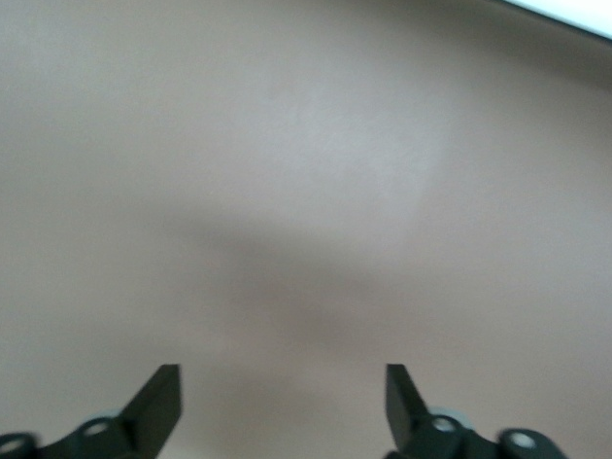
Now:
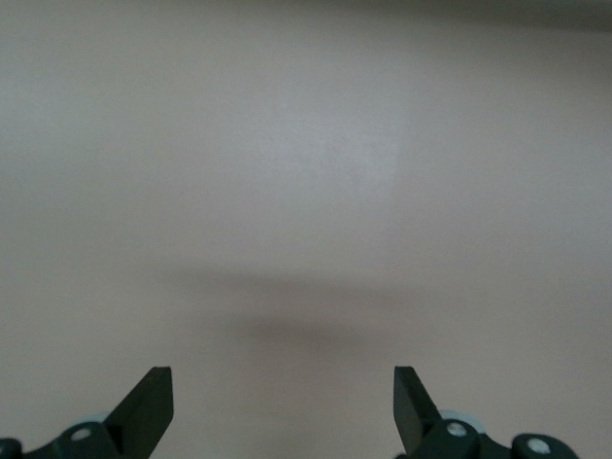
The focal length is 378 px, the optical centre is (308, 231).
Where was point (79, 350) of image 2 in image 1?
[37, 329]
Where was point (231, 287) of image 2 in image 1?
[214, 298]
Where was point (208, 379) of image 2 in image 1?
hidden
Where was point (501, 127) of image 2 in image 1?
[542, 190]
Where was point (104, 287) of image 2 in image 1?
[76, 269]
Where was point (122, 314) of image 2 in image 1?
[92, 302]
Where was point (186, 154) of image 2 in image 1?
[192, 144]
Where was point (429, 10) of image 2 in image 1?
[496, 43]
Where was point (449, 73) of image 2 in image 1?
[500, 118]
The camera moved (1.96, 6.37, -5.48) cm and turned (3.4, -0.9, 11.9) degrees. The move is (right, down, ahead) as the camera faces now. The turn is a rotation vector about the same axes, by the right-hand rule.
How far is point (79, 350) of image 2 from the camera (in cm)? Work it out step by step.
In image 1: (37, 329)
Lens distortion: small
Corrected for the turn = (37, 329) rotated by (-3.4, 0.9, -11.9) degrees = (69, 406)
Parallax in y = 406 - 350 = 56 px
Pixels from centre = 406 - 231 = 175 px
Depth = (focal length * move down - pixels from centre * move ahead) / parallax = (378 * 6.37 - 175 * (-5.48)) / 56 = (2407.86 - (-959)) / 56 = 3366.86 / 56 = 60.1 cm
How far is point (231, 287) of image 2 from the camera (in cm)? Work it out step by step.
In image 1: (214, 298)
Lens distortion: small
Corrected for the turn = (214, 298) rotated by (-3.4, 0.9, -11.9) degrees = (237, 339)
Parallax in y = 339 - 287 = 52 px
Pixels from centre = 339 - 231 = 108 px
Depth = (focal length * move down - pixels from centre * move ahead) / parallax = (378 * 6.37 - 108 * (-5.48)) / 52 = (2407.86 - (-591.84)) / 52 = 2999.7 / 52 = 57.7 cm
